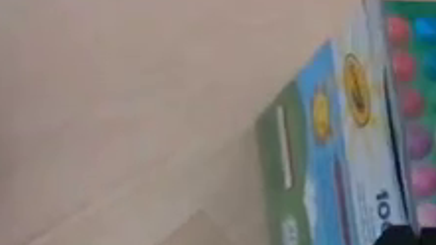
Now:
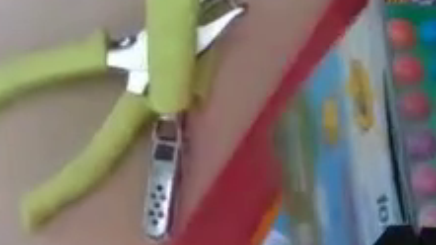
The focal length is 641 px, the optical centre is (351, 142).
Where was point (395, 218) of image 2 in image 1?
moved
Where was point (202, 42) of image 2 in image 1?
out of view
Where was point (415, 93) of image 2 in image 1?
moved
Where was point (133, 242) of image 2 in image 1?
out of view
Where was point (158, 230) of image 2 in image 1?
out of view
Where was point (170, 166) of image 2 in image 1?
out of view
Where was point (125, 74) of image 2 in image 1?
out of view
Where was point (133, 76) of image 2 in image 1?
out of view
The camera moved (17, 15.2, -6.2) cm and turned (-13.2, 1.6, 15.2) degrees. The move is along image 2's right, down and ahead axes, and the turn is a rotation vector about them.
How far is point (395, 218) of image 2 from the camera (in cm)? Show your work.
In image 1: it moved, so can't triangulate
Depth by eye ≈ 12.6 cm
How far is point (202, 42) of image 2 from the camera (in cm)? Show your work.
In image 1: out of view, so can't triangulate
Depth by eye ≈ 28.5 cm
